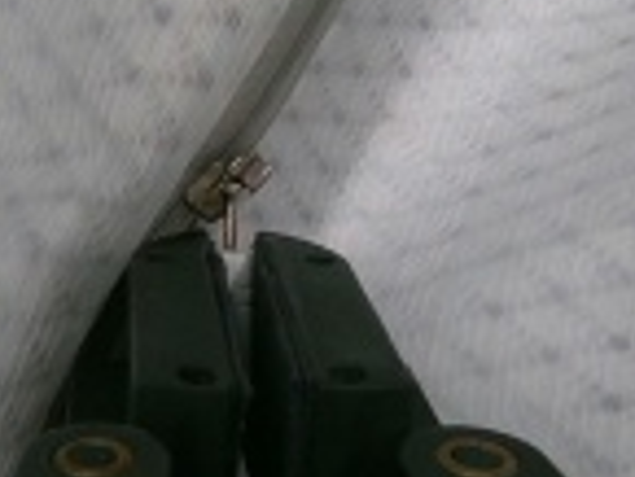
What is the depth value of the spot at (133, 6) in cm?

10.8

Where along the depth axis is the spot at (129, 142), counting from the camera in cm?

10.6

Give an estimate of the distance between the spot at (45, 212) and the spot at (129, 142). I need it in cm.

1.2

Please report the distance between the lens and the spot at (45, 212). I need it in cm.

10.4

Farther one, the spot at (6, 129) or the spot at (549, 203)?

spot at (549, 203)

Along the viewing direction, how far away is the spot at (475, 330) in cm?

11.5

